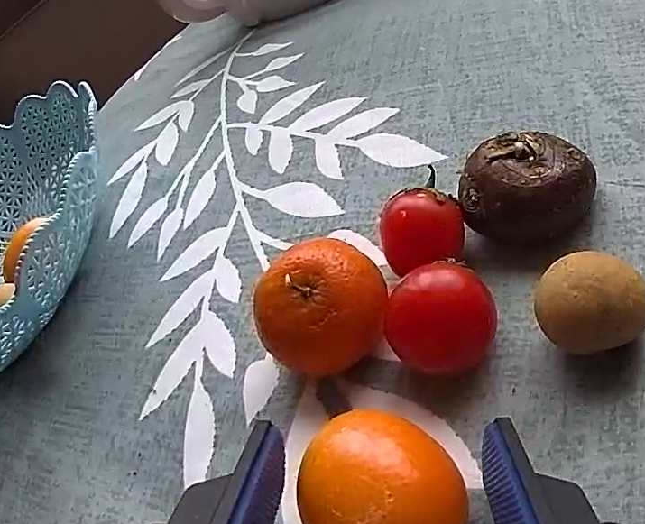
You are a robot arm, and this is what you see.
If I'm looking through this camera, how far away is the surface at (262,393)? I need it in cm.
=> 17.2 cm.
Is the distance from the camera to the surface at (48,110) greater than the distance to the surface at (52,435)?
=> yes
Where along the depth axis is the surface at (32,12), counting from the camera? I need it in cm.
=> 73.1 cm or so.
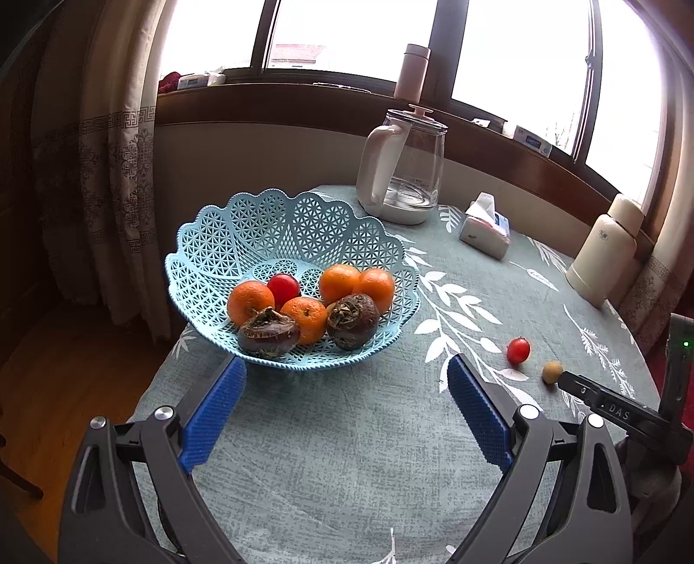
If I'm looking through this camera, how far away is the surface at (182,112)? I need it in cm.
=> 56.9 cm.
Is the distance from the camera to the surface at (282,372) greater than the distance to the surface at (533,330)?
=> no
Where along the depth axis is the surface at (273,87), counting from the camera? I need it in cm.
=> 52.7 cm or so.
